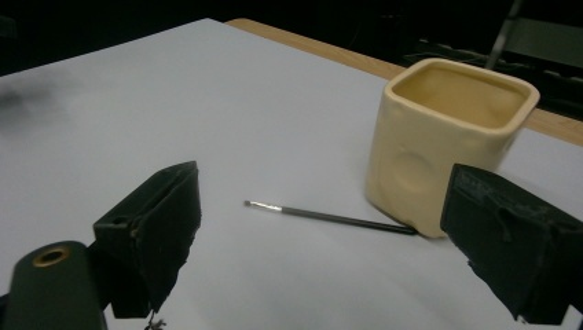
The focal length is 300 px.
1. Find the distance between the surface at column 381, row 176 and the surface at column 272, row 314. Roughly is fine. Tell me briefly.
~130 mm
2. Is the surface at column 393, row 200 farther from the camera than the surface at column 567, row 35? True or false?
False
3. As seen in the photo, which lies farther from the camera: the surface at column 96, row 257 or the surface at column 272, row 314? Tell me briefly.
Looks like the surface at column 272, row 314.
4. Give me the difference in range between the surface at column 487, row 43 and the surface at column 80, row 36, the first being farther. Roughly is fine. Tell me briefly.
Just about 1216 mm.
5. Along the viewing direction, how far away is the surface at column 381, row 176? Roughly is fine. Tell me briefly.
Estimated at 238 mm.
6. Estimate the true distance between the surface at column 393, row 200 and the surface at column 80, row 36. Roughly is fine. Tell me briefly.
Roughly 735 mm.
